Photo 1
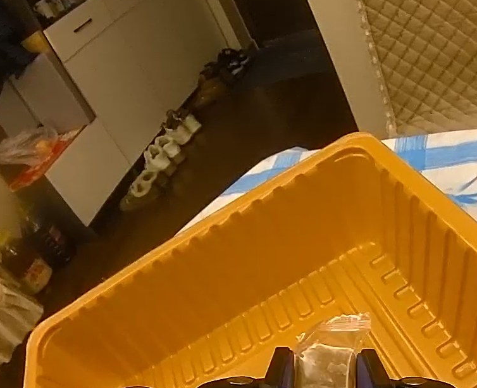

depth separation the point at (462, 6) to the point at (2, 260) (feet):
3.6
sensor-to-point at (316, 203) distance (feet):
1.0
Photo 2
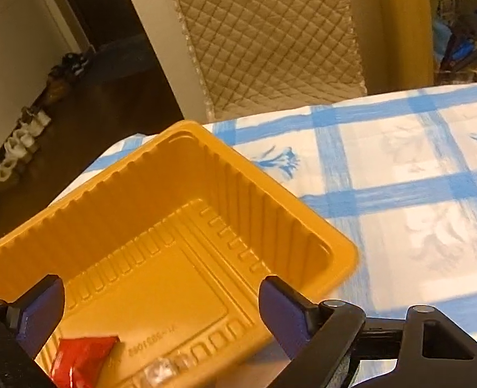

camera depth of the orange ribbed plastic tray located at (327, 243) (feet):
0.8
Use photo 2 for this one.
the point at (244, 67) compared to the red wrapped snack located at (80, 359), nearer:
red wrapped snack located at (80, 359)
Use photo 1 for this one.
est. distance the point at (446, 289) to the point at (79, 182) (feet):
6.6
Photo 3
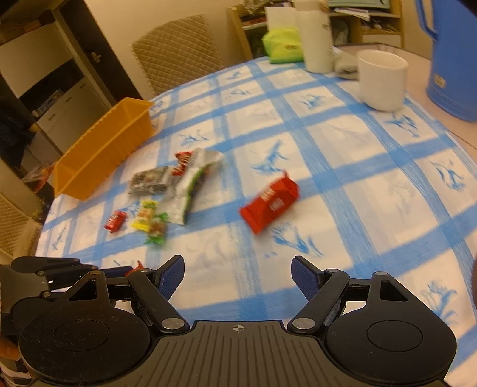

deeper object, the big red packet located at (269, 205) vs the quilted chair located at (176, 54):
quilted chair
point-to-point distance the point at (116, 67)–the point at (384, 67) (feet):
10.8
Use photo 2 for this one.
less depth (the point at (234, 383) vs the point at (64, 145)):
point at (234, 383)
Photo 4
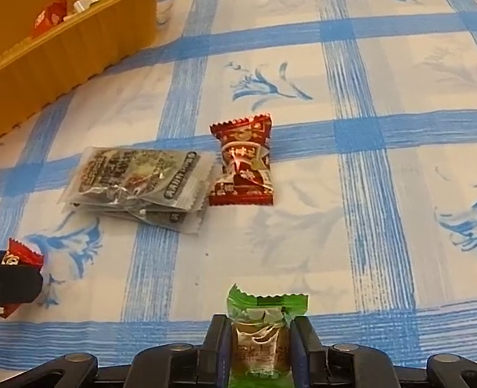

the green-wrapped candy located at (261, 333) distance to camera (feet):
0.4
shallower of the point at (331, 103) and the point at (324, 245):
point at (324, 245)
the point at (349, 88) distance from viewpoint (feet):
0.9
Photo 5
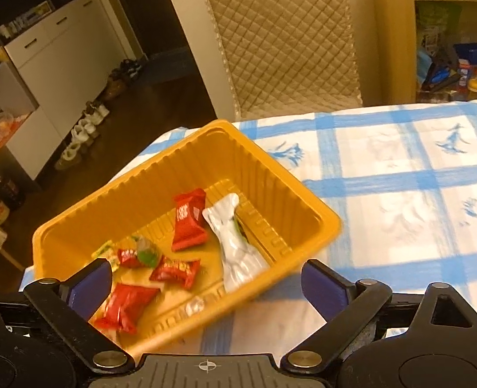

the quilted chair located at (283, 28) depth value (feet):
3.0
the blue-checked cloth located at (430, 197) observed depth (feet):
1.0
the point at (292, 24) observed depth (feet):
2.9
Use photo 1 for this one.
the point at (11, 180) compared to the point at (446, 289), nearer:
point at (446, 289)
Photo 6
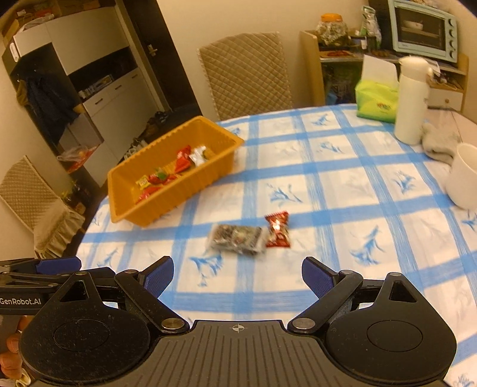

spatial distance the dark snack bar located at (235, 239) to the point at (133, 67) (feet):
10.4
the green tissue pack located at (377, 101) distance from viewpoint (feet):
1.3
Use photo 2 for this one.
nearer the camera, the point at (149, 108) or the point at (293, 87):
point at (293, 87)
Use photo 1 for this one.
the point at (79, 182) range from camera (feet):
6.7
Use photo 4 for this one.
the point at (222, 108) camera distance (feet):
1.0
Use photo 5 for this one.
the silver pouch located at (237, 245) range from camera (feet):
1.0
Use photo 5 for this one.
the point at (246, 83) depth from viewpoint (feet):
3.5
